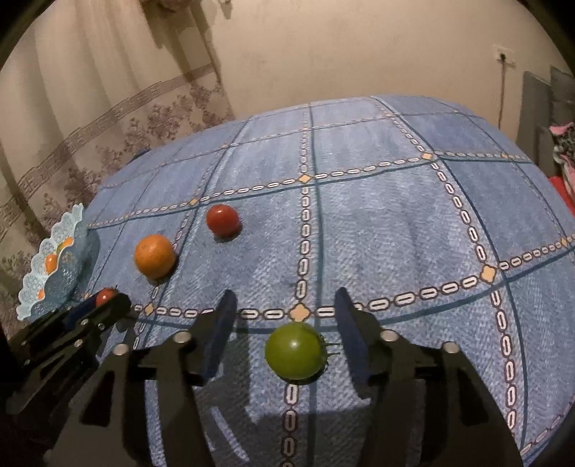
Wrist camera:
**Question:** Pick the nearer of the surface at 197,62 and the surface at 240,176.
**Answer:** surface at 240,176

**Question:** Depth ordering question: the surface at 309,395 in front of the surface at 429,128 relative to the camera? (yes/no)
**Answer:** Yes

**Question:** What distance separates the surface at 371,408 from the camera? [centimetres] Number only.
**Answer:** 7.9

